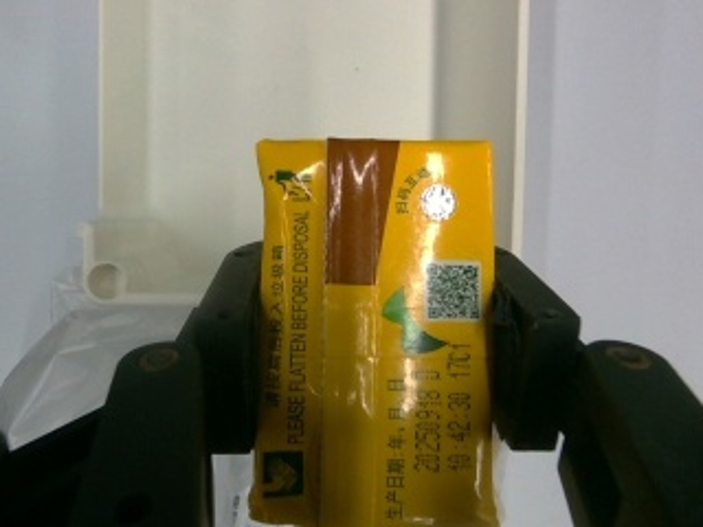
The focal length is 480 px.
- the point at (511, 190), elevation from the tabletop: 8cm
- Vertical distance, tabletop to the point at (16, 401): 7cm
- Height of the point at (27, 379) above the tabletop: 7cm
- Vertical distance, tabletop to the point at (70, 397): 6cm
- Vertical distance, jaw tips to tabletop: 18cm
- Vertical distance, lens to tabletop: 29cm
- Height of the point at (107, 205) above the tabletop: 3cm
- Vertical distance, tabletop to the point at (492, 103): 6cm
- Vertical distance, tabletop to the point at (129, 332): 7cm
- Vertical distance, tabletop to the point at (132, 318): 7cm
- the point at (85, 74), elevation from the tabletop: 0cm
